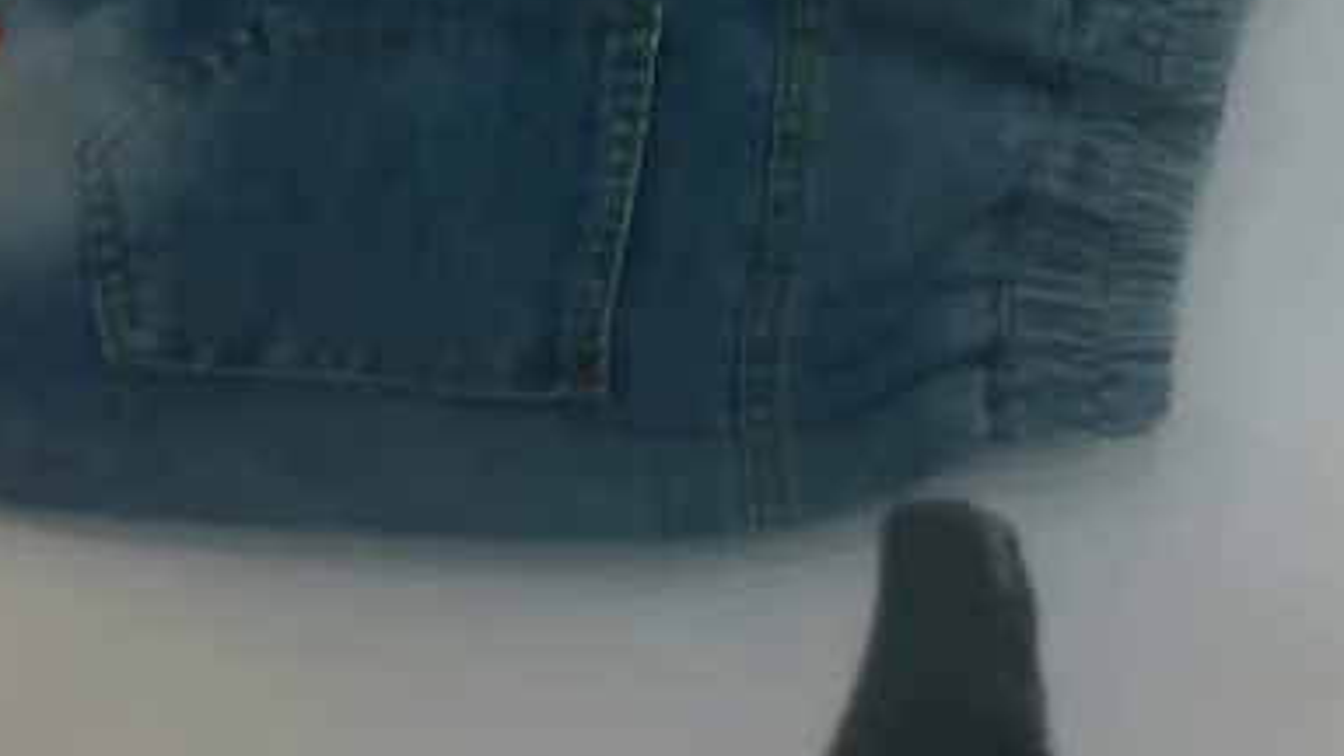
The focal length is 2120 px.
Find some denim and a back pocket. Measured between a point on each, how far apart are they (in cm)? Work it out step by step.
Denim: at (547, 1), depth ≈ 52.8 cm
Back pocket: at (344, 197), depth ≈ 49.6 cm
Offset across the image ≈ 6.5 cm
Depth offset = 52.8 - 49.6 = 3.2 cm
Total distance = sqrt(offset across the image^2 + depth offset^2) = sqrt(6.5^2 + 3.2^2) = 7.2 cm
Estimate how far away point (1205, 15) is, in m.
0.537
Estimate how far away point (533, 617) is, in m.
0.435
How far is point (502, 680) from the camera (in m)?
0.427
